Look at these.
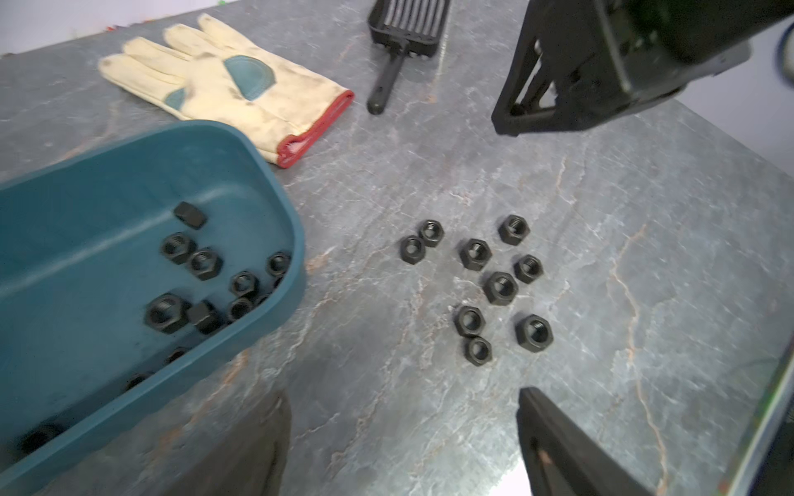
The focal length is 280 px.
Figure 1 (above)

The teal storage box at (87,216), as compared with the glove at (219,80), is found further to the left in the image.
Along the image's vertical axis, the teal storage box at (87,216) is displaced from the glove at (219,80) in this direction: down.
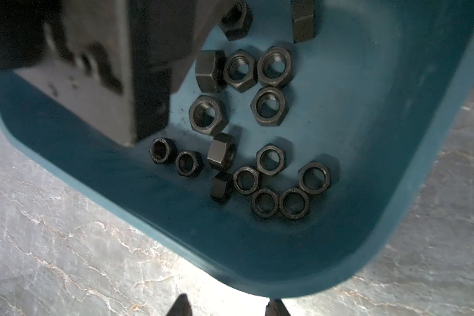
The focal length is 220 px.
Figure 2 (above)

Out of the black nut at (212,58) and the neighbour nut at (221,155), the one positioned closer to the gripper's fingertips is the neighbour nut.
